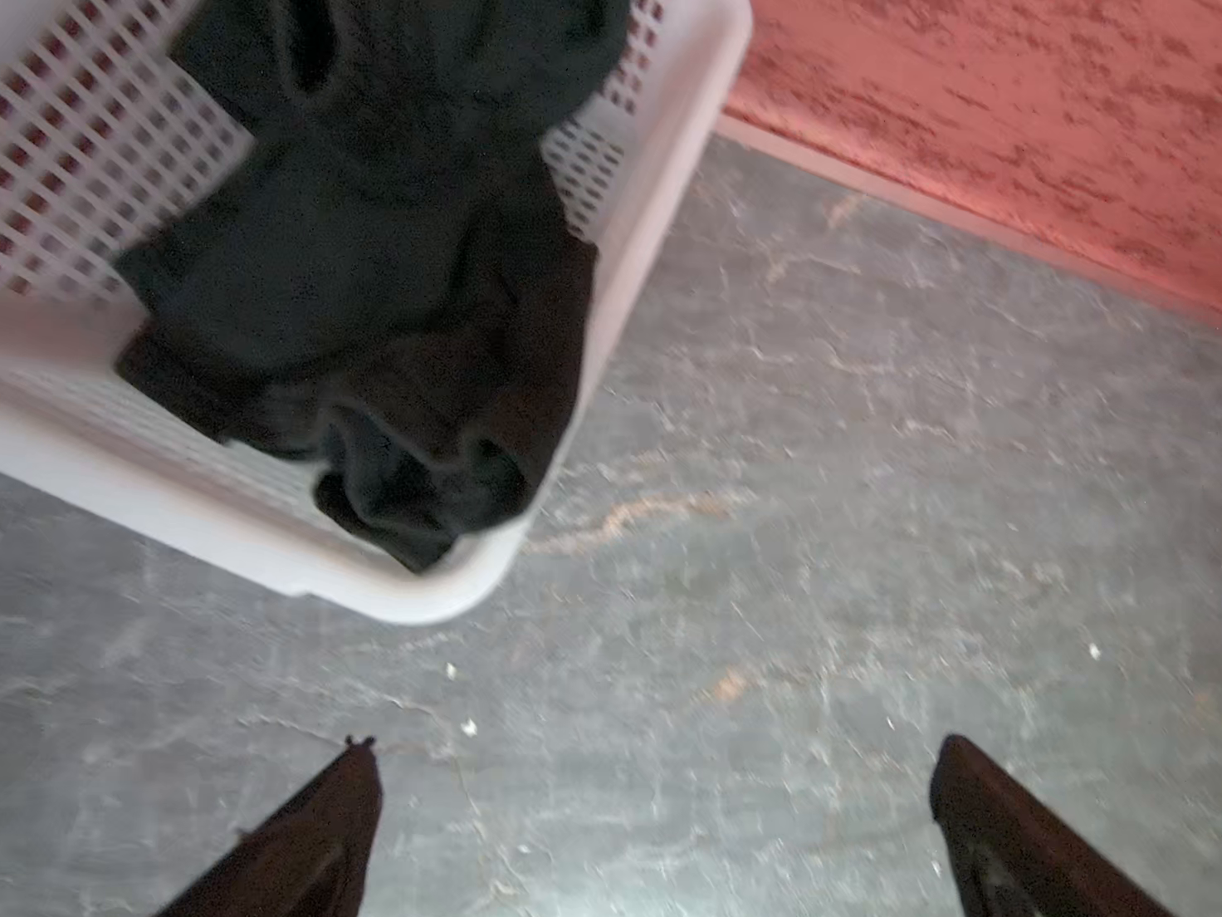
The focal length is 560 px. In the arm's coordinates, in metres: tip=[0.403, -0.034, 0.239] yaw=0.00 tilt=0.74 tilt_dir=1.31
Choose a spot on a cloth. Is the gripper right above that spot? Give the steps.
Cloth: pixel (367, 294)
Spot straight below the gripper: (555, 657)
Error right in the image ≈ -0.101 m
Error up in the image ≈ 0.166 m
Image right, in the arm's axes = (cos(yaw), sin(yaw)) = (cos(0.00), sin(0.00)) = (1.000, 0.000)
Image up, in the arm's axes = (-sin(yaw), cos(yaw)) = (0.000, 1.000)
Move = error right × image right + error up × image up = -0.101 × (1.000, 0.000) + 0.166 × (0.000, 1.000) = (-0.101, 0.166) m
Target = tip + move = (0.403, -0.034) + (-0.101, 0.166) = (0.302, 0.132) m
Length of the move = √((-0.101)² + 0.166²) = 0.194 m
Lined up (within 0.02 m)? 0.194 ≥ 0.02, so no
